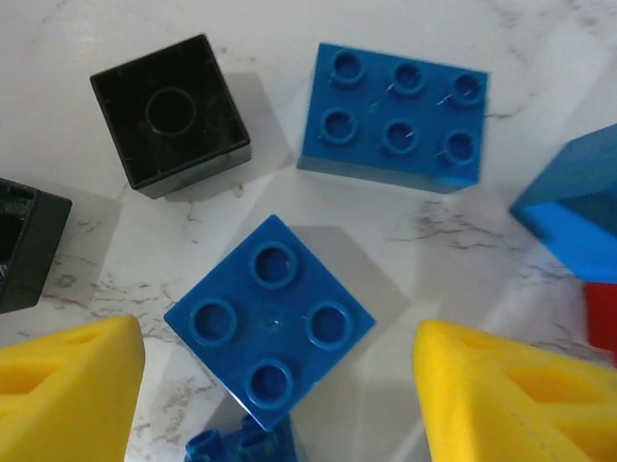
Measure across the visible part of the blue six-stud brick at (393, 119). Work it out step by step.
Actual size ≈ 4.7 cm
Opposite edges: (309, 105), (483, 135)
Size in the image = √((483 − 309)² + (135 − 105)²) = 177 px
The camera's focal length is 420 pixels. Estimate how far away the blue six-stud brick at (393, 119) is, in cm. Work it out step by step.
Distance from the camera = focal length × actual size / size in the image = 420 × 4.7 / 177 = 11.2 cm
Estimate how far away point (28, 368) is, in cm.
7.2
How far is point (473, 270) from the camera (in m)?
0.126
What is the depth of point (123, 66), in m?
0.104
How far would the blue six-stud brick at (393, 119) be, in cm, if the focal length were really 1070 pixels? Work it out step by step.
Distance from the camera = focal length × actual size / size in the image = 1070 × 4.7 / 177 = 28.4 cm
